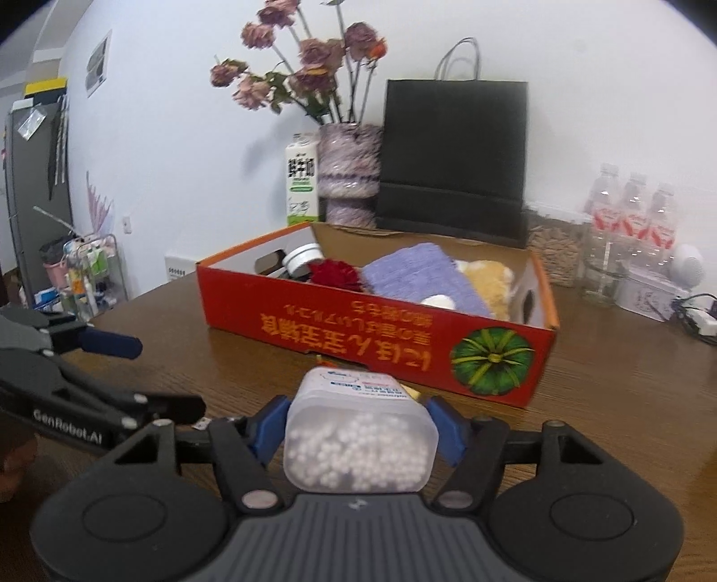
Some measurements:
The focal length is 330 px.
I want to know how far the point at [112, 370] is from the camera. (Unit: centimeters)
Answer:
26.2 centimeters from the camera.
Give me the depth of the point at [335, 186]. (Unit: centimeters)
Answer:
About 58.6 centimeters.
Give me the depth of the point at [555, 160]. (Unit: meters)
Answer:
Maybe 0.481 meters.
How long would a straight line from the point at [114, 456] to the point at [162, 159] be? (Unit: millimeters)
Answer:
About 1324 millimeters.
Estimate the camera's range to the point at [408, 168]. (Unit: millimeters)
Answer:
Close to 527 millimeters.
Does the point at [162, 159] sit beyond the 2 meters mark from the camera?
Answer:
no
